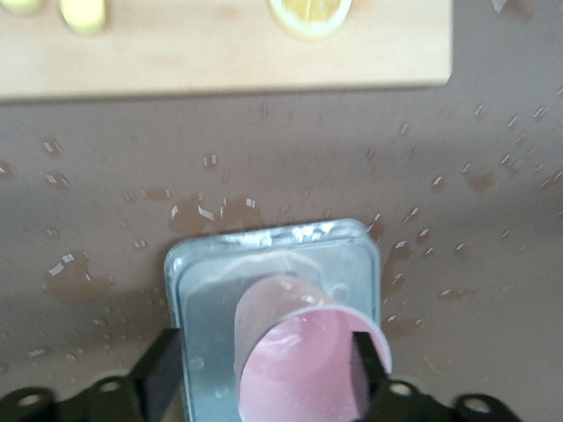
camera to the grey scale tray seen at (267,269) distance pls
256mm
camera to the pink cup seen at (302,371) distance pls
243mm
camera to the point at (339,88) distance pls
285mm
